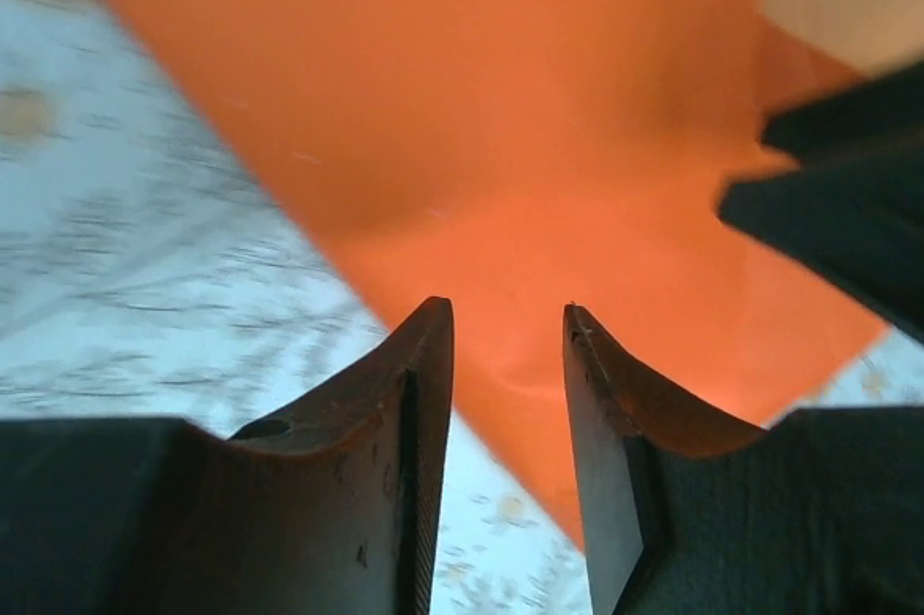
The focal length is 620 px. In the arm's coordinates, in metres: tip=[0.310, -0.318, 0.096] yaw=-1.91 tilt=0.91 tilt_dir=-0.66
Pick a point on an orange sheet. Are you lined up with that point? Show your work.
Orange sheet: pixel (481, 61)
Going straight down, the gripper lands at: (425, 283)
Gap right in the image ~ 0.019 m
Gap up in the image ~ 0.080 m
Image right, in the arm's axes = (cos(yaw), sin(yaw)) = (cos(-1.91), sin(-1.91)) = (-0.333, -0.943)
Image up, in the arm's axes = (-sin(yaw), cos(yaw)) = (0.943, -0.333)
Move = gap right * image right + gap up * image up = 0.019 * (-0.333, -0.943) + 0.080 * (0.943, -0.333) = (0.069, -0.045) m
Goal = tip + move = (0.310, -0.318) + (0.069, -0.045) = (0.379, -0.363) m
Length of the move = sqrt(0.069**2 + (-0.045)**2) = 0.082 m
Lined up (within 0.02 m)? 0.082 >= 0.02, so no
